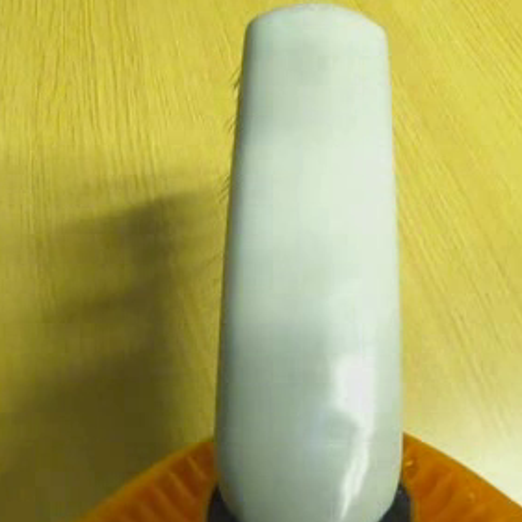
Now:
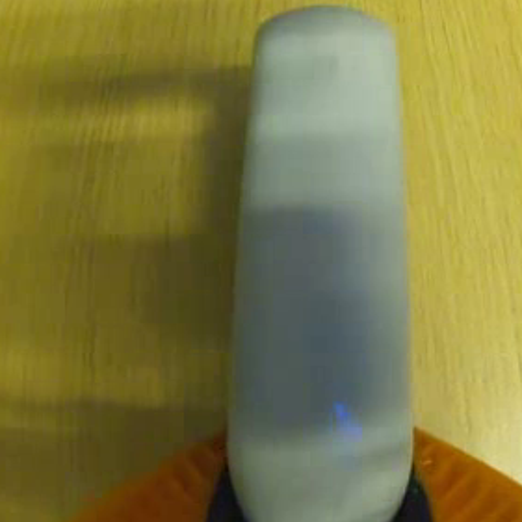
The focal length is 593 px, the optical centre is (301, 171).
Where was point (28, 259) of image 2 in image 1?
[14, 292]
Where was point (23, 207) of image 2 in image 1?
[0, 258]
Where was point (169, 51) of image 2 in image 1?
[75, 142]
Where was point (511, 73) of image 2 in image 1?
hidden
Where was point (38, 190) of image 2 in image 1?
[8, 246]
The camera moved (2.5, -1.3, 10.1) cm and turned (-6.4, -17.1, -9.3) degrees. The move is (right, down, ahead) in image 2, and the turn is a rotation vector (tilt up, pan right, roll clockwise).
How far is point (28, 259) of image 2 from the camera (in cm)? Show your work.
Same point in image 1: (14, 292)
Lens distortion: too large to triangulate
Estimated depth ≈ 16.3 cm
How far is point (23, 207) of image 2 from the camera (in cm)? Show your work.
Same point in image 1: (0, 258)
Lens distortion: too large to triangulate
Estimated depth ≈ 17.1 cm
